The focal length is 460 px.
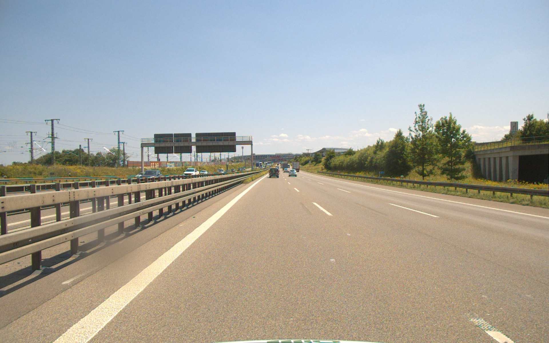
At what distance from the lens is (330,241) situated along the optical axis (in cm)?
1010

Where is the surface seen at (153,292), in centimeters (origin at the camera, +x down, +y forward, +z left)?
(148, 580, 157)

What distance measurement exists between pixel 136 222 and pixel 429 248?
7.37 metres

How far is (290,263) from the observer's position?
303 inches

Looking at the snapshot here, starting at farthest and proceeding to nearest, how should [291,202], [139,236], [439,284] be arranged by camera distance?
[291,202] > [139,236] > [439,284]

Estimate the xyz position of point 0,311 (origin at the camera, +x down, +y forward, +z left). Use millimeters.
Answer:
(1456, 4931, 2973)

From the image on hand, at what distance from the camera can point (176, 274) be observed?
22.1 feet

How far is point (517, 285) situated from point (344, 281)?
2321mm

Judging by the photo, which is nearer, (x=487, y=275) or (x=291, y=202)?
(x=487, y=275)

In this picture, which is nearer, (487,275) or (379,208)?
(487,275)

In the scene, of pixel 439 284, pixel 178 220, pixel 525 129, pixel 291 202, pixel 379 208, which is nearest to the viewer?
pixel 439 284

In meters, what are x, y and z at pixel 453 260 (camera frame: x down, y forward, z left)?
(1.53, 8.11, -3.06)

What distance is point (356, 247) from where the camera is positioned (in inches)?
365

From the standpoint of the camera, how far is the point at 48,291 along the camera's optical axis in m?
5.80

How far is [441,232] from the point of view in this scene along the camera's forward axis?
1179cm

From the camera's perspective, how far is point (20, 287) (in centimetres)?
604

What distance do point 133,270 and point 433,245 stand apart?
6026 millimetres

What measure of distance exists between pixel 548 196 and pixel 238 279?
21863 mm

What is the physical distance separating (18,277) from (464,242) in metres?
8.52

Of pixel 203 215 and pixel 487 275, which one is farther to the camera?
pixel 203 215

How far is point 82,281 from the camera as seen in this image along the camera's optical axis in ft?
20.8

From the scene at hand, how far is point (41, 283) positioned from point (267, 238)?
16.6ft

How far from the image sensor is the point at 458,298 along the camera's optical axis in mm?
5641
